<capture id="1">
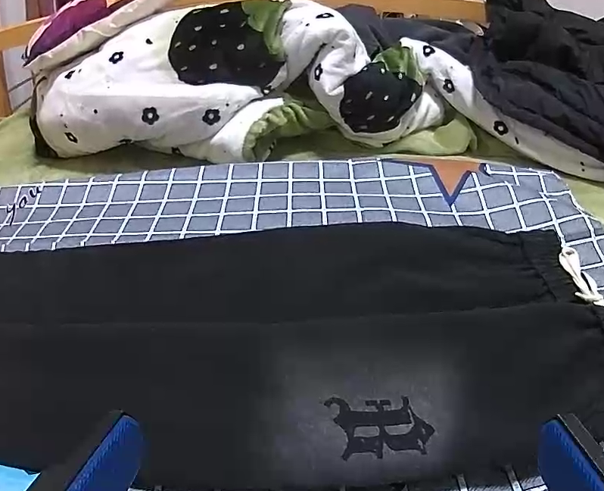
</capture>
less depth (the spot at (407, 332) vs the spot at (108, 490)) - The spot at (108, 490)
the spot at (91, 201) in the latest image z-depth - 24.3 inches
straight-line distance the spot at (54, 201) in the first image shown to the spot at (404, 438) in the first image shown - 22.7 inches
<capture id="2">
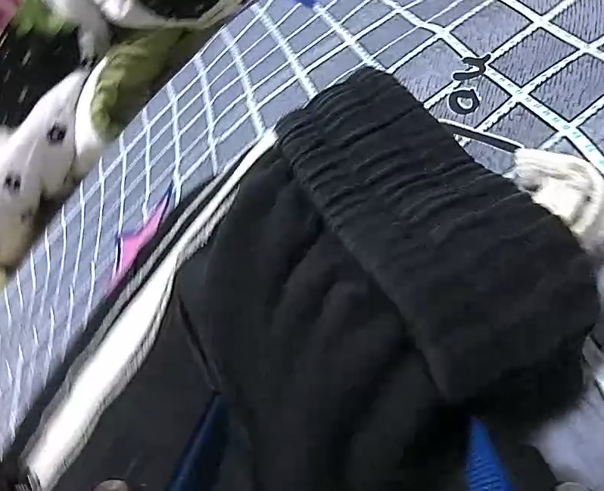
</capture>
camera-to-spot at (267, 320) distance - 5.3 inches
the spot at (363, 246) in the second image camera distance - 4.8 inches
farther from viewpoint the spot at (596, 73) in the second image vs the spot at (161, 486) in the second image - The spot at (596, 73) in the second image
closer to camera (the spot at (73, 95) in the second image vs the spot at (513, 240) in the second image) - The spot at (513, 240) in the second image
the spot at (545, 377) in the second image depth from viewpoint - 4.1 inches
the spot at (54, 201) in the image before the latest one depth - 24.3 inches
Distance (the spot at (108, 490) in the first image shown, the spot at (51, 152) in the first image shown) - 33.4 inches
